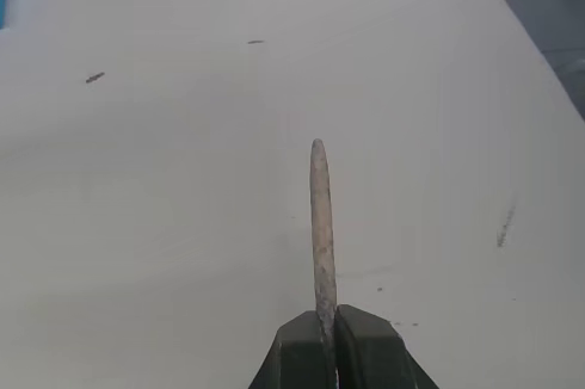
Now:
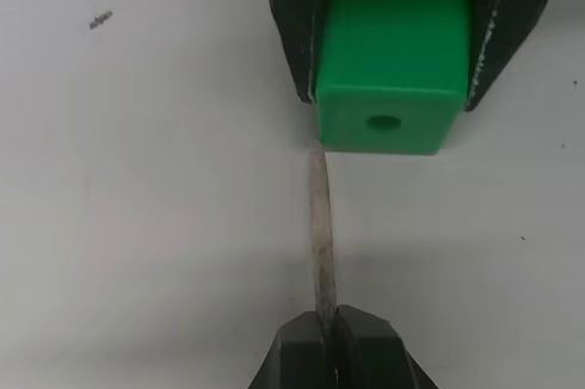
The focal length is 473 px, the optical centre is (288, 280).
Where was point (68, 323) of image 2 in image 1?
[66, 284]
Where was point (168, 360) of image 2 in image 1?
[165, 298]
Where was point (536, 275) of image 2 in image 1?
[446, 200]
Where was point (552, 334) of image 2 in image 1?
[468, 236]
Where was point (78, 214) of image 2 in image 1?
[76, 201]
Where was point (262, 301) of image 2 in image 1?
[243, 241]
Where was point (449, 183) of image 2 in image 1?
[371, 151]
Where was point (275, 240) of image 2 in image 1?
[248, 199]
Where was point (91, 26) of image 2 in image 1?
[87, 82]
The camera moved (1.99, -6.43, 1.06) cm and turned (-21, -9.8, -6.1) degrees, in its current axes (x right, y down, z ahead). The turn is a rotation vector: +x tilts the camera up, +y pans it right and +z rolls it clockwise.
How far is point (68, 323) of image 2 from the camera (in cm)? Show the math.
In image 1: (66, 284)
Lens distortion: small
Corrected for the turn = (66, 284) rotated by (21, 9.8, 6.1) degrees = (157, 88)
Shift in y = 88 - 323 = -235 px
Pixels from centre = 88 - 280 = -192 px
Depth = (focal length * move down - pixels from centre * move ahead) / shift = (473 * (-6.43) - (-192) * 1.06) / (-235) = (-3041.39 - (-203.52)) / (-235) = -2837.87 / (-235) = 12.1 cm
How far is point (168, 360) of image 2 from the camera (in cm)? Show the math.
In image 1: (165, 298)
Lens distortion: small
Corrected for the turn = (165, 298) rotated by (21, 9.8, 6.1) degrees = (253, 111)
Shift in y = 111 - 360 = -249 px
Pixels from centre = 111 - 280 = -169 px
Depth = (focal length * move down - pixels from centre * move ahead) / shift = (473 * (-6.43) - (-169) * 1.06) / (-249) = (-3041.39 - (-179.14)) / (-249) = -2862.25 / (-249) = 11.5 cm
